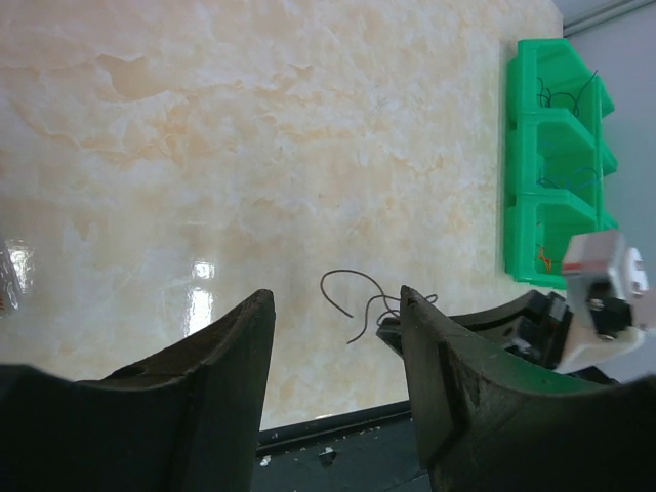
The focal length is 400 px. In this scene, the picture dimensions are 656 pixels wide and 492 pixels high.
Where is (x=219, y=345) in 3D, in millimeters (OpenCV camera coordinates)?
(-26, 23, 91)

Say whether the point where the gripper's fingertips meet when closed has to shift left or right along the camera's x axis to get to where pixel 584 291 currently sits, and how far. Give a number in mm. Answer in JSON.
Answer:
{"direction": "right", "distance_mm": 125}

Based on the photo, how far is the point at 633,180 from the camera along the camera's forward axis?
0.759 metres

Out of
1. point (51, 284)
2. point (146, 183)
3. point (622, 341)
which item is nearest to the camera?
point (622, 341)

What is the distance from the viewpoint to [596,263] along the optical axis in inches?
7.72

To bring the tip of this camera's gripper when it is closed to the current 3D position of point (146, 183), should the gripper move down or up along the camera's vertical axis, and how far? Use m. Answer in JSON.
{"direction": "up", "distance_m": 0.060}

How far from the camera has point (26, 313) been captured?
0.217 meters

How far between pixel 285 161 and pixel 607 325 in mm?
252

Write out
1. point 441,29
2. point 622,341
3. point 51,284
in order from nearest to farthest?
point 622,341, point 51,284, point 441,29

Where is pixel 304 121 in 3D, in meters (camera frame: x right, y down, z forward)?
(-0.025, -0.111, 0.354)

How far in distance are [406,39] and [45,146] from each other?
1.264 feet

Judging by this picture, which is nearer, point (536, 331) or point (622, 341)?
point (622, 341)

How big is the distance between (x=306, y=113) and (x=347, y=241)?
12.2 cm

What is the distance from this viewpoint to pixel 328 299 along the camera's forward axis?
36.3 centimetres

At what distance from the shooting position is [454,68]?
524 millimetres

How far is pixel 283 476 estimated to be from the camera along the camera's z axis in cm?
31.9

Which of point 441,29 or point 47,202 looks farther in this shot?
point 441,29

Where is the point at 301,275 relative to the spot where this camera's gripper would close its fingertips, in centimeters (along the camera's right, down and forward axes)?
(-2.8, 0.5, 19.4)

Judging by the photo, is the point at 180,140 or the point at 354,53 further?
the point at 354,53

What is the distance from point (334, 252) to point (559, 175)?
520 millimetres

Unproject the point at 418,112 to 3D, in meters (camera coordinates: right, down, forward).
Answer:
(0.100, -0.157, 0.467)

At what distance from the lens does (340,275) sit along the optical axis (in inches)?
14.71

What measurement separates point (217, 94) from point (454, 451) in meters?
0.291

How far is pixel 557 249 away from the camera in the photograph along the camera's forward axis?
26.52 inches

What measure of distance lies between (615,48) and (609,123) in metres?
0.156

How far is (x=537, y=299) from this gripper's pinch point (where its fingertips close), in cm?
16.5

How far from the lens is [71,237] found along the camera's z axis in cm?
23.3
